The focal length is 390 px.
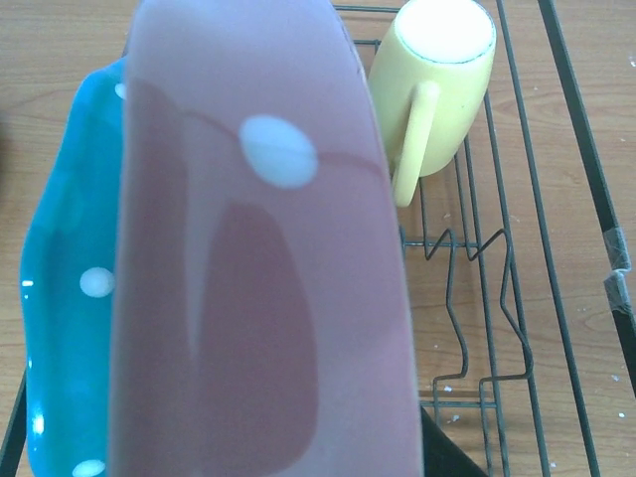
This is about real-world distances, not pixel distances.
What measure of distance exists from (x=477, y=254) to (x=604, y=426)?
13.5 cm

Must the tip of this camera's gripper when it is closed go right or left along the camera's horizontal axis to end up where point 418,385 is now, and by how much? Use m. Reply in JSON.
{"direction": "right", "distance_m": 0.066}

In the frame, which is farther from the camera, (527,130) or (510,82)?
(510,82)

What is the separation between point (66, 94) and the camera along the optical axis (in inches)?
13.74

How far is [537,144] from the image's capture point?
0.34 m

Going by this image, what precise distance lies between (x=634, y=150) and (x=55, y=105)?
51.4 cm

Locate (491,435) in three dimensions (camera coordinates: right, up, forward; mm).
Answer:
(112, -128, 248)

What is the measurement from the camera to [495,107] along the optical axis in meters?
0.35

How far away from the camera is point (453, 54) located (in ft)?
0.70

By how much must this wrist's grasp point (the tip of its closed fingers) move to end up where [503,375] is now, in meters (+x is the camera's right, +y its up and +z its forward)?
(0.125, -0.062, 0.167)

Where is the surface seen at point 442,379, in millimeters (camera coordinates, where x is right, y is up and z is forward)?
(84, -96, 260)

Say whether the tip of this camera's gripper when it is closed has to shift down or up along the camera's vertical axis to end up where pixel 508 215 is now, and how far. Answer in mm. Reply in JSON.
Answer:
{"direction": "up", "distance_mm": 50}

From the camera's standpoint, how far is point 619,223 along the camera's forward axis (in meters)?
0.31

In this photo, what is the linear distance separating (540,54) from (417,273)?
26.9cm

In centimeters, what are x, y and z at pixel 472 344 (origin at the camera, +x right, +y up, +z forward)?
(10.8, -7.5, 27.0)

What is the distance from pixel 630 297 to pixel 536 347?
0.09 meters

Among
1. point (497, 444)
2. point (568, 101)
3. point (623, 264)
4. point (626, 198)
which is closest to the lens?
point (497, 444)

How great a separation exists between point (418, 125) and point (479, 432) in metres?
0.20

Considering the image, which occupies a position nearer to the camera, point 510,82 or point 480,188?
point 480,188

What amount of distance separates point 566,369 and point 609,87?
273mm

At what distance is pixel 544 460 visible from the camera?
0.795 feet

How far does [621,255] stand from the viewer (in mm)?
296

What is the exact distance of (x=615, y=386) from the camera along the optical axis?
260 millimetres

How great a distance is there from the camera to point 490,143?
33.7cm

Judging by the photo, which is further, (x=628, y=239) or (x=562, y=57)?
(x=562, y=57)

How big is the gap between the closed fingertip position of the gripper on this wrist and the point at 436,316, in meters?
0.20

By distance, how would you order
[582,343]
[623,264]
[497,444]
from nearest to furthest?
[497,444] → [582,343] → [623,264]
